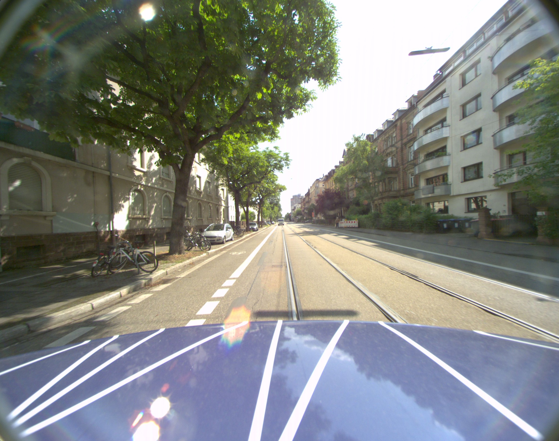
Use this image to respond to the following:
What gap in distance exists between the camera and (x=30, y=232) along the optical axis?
6.95m

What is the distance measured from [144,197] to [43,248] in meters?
5.98

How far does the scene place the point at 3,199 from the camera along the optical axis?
624 cm

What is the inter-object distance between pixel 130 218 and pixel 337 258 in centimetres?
1168

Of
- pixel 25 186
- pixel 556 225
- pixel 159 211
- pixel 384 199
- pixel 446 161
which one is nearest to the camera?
pixel 25 186

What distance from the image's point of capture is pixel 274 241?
1574 centimetres

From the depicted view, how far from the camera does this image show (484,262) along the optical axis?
22.4 ft

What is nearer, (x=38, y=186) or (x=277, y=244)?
(x=38, y=186)

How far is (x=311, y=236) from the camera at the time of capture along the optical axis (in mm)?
18754

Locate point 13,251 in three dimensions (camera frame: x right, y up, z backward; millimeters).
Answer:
(-8725, -942, -6411)

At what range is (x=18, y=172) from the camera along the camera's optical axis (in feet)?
22.1

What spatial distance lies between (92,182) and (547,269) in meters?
17.5

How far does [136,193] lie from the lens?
12.1 m

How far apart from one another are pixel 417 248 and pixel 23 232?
16324 millimetres

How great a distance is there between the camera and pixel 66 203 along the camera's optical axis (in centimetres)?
810

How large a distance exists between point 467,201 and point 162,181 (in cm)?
2640

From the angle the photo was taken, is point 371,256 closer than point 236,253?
Yes

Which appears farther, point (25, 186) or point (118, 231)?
point (118, 231)

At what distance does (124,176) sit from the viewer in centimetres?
1117

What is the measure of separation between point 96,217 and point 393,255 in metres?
13.9

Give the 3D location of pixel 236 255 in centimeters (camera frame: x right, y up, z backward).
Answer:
(-222, -166, -995)

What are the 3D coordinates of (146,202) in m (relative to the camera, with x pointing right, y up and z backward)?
(-8.77, 1.33, -12.80)

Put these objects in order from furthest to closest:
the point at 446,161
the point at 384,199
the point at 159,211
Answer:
the point at 384,199 → the point at 446,161 → the point at 159,211
